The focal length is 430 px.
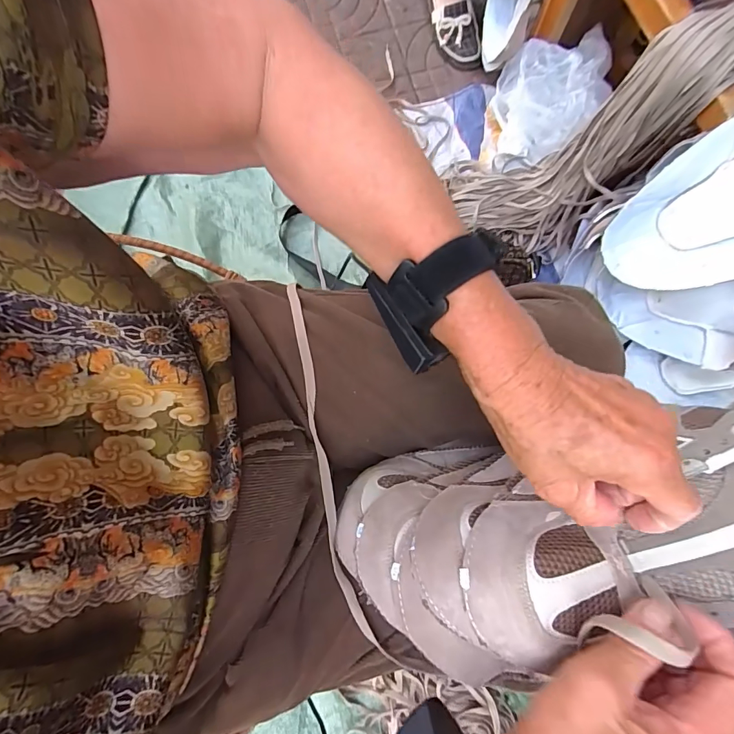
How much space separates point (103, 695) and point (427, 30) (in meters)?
1.122

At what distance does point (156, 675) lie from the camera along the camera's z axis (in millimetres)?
214

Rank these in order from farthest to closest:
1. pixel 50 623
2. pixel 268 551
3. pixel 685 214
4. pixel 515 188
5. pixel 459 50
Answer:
pixel 459 50, pixel 515 188, pixel 685 214, pixel 268 551, pixel 50 623

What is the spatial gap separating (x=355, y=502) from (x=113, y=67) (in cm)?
29.8

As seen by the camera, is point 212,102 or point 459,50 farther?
point 459,50

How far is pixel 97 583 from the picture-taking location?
19.4 centimetres

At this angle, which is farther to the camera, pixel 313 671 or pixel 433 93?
pixel 433 93

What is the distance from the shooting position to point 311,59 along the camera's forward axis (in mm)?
202

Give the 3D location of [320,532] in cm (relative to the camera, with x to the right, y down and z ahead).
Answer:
(-3.6, 13.0, 33.5)

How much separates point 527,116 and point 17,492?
85.6 centimetres

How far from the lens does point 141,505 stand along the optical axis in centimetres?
21.3

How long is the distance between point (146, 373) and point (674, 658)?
28.7cm

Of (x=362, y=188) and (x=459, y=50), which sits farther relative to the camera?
(x=459, y=50)

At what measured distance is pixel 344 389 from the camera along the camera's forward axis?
0.344 meters

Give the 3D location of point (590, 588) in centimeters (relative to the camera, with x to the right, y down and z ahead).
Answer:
(12.7, 12.5, 24.0)

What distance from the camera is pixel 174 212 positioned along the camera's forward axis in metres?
0.810

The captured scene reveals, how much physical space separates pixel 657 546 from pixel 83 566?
0.299m

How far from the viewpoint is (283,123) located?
0.210 metres

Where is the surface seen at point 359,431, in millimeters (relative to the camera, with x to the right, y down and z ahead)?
(-6, 53, 348)

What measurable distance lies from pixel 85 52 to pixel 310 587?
12.95 inches

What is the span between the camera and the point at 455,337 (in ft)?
0.731

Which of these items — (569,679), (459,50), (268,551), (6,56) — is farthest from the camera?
(459,50)

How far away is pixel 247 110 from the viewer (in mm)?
204
